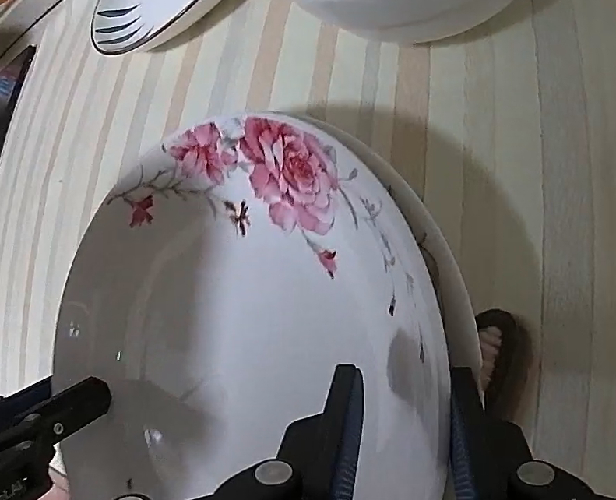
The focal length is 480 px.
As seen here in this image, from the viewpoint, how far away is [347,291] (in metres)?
0.151

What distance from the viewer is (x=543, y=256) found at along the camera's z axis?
15.1cm

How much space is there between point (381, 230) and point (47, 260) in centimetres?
29.4

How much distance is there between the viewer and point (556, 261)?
147 mm

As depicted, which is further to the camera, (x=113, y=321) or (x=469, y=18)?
(x=113, y=321)

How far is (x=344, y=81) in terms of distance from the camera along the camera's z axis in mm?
210

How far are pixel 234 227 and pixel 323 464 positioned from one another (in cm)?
11.9

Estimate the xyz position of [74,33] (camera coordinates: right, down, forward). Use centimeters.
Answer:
(-24.0, -20.9, 40.3)

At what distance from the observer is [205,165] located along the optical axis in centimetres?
18.4

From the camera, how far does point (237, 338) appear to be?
6.98 inches

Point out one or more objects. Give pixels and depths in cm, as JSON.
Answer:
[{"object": "rose plate", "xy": [249, 320], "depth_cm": 17.5}]

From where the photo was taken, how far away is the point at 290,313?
0.541 feet

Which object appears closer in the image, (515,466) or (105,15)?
(515,466)

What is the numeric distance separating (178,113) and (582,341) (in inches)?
9.41

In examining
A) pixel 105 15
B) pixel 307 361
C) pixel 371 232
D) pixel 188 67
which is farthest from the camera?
pixel 105 15

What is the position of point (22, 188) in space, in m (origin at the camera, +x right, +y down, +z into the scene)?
(-0.264, -0.055, 0.383)

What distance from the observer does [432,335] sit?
0.355 ft

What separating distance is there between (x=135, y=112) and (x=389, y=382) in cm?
25.0
